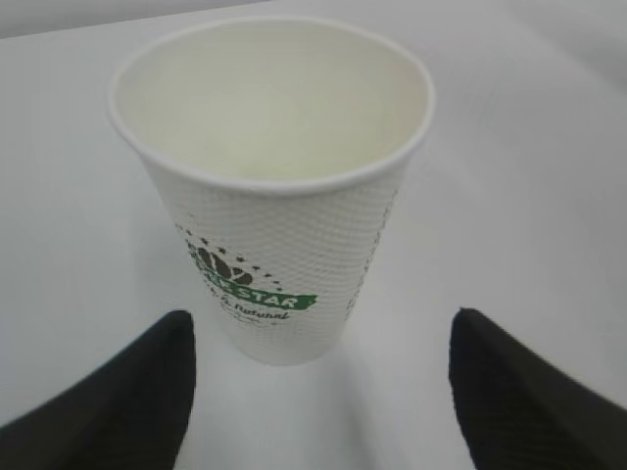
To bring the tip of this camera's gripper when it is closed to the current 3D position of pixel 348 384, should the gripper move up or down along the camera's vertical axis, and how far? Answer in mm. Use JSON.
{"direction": "down", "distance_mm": 37}

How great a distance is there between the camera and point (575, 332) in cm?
21.6

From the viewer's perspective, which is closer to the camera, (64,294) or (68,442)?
(68,442)

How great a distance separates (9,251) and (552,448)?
0.259 m

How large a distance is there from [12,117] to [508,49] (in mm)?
368

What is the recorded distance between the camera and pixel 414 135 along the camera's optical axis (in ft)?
0.402

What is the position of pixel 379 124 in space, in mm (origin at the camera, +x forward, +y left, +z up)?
(163, -22, 32)

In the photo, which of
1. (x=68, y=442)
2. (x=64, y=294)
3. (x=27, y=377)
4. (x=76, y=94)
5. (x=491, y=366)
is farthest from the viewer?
(x=76, y=94)

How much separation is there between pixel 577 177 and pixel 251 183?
244 mm

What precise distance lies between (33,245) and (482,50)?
344 millimetres

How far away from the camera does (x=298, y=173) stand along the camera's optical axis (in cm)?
20.4

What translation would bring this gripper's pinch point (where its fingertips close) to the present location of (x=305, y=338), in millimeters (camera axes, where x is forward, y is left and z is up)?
(65, 6, -14)

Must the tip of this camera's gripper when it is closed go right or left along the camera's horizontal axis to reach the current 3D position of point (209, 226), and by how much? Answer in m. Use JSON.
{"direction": "left", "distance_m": 0.031}

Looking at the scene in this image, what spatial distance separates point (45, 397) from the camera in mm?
197

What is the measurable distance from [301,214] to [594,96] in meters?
0.312

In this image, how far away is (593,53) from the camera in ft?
1.251

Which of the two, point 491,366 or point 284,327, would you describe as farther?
point 284,327

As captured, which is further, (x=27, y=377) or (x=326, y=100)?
(x=27, y=377)

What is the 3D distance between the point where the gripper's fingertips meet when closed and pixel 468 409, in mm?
36

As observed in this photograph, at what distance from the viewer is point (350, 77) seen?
0.167 meters

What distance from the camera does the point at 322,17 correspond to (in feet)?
1.396

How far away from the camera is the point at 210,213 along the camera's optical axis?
12.4 centimetres

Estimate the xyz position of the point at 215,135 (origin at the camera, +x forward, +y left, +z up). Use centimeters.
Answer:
(18.1, 3.7, 3.1)

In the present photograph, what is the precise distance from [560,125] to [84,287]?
301mm

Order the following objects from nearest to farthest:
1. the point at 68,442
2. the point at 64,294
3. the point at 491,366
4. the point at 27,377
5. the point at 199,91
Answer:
the point at 68,442 < the point at 491,366 < the point at 199,91 < the point at 27,377 < the point at 64,294

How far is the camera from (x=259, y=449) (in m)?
0.183

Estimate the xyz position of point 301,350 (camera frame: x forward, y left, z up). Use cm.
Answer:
(19.4, 0.5, -5.3)
